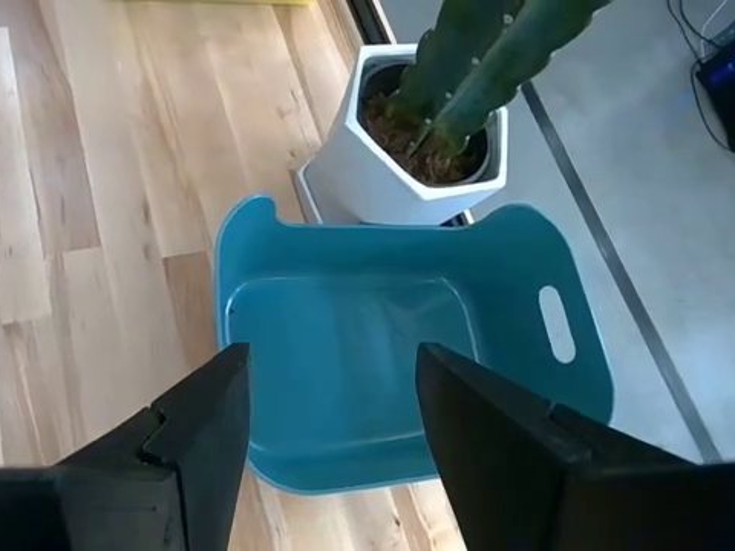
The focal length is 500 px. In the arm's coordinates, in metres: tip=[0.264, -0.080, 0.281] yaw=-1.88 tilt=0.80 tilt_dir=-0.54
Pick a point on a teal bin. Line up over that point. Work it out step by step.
Teal bin: pixel (339, 293)
Going straight down, the gripper lands at: (217, 455)
Gap right in the picture ~ 0.098 m
Gap up in the picture ~ 0.140 m
Picture right, in the arm's axes = (cos(yaw), sin(yaw)) = (cos(-1.88), sin(-1.88)) = (-0.304, -0.953)
Picture up, in the arm's axes = (-sin(yaw), cos(yaw)) = (0.953, -0.304)
Move = gap right * picture right + gap up * picture up = 0.098 * (-0.304, -0.953) + 0.140 * (0.953, -0.304) = (0.104, -0.136) m
Target = tip + move = (0.264, -0.080) + (0.104, -0.136) = (0.368, -0.216) m
Distance to move = sqrt(0.104**2 + (-0.136)**2) = 0.171 m
Already lined up (within 0.02 m)? 0.171 >= 0.02, so no
